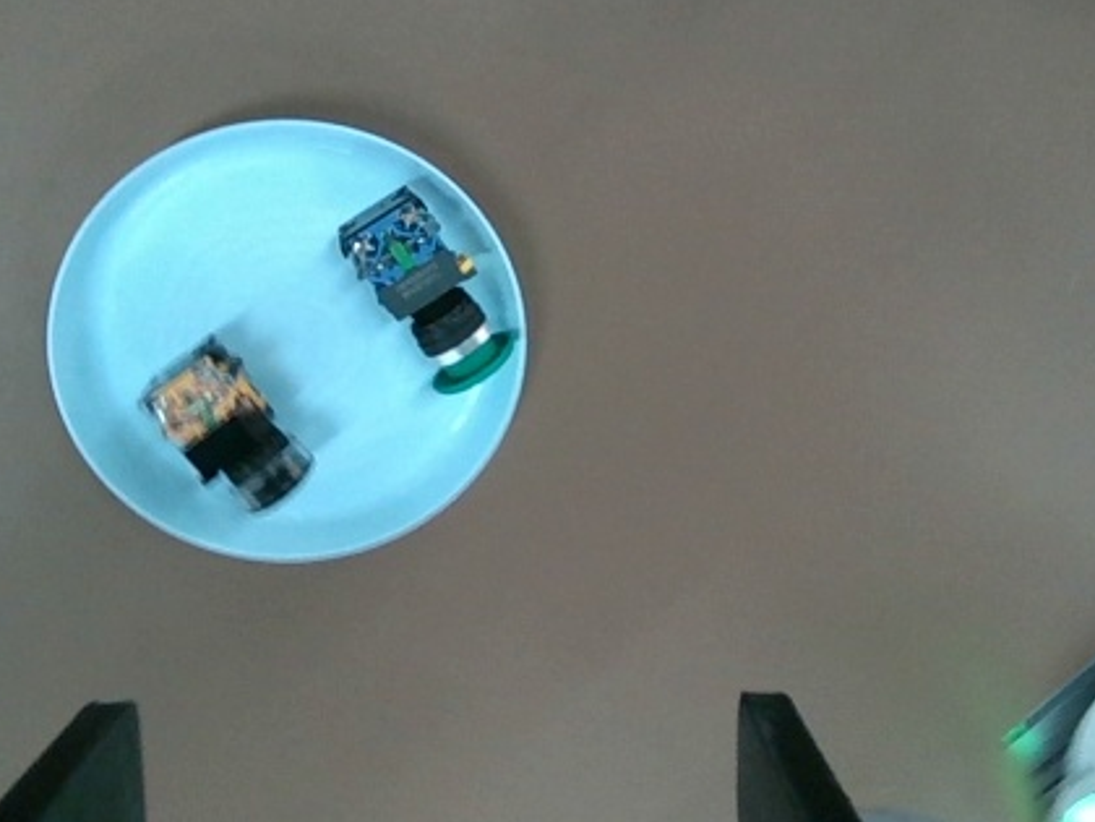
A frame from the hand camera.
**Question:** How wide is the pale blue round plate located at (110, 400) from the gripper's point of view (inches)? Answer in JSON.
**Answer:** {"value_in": 7.2}

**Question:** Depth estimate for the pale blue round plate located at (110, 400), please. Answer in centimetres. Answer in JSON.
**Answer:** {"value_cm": 40.4}

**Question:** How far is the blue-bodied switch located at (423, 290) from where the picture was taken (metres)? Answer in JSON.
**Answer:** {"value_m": 0.387}

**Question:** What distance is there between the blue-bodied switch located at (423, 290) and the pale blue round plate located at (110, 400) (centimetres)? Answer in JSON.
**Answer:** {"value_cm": 13.5}

